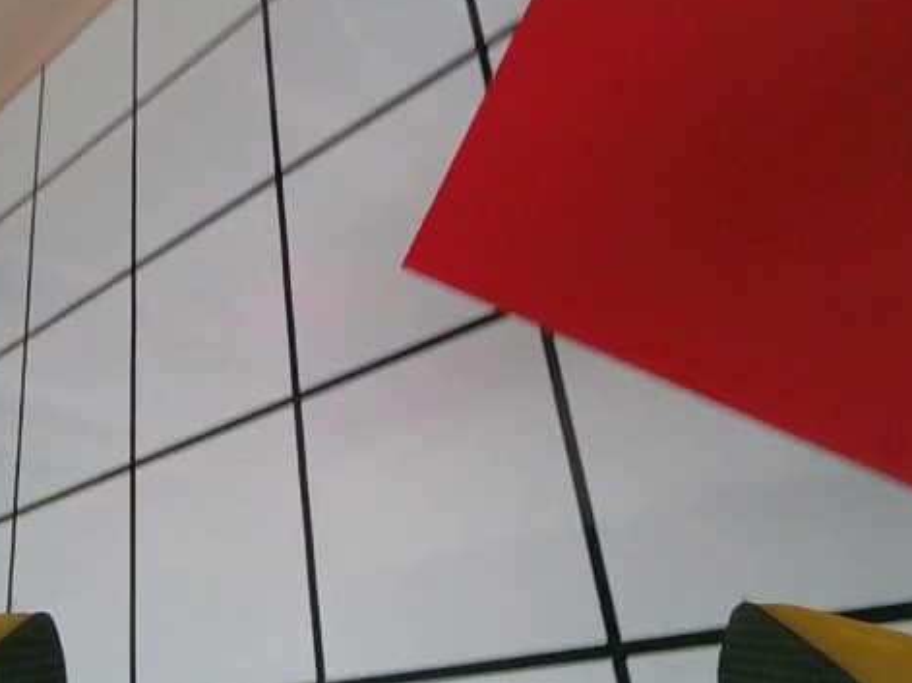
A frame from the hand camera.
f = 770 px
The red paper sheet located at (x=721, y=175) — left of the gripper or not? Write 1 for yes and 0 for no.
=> 0
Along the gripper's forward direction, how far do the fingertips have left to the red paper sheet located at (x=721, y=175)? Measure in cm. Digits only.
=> 14
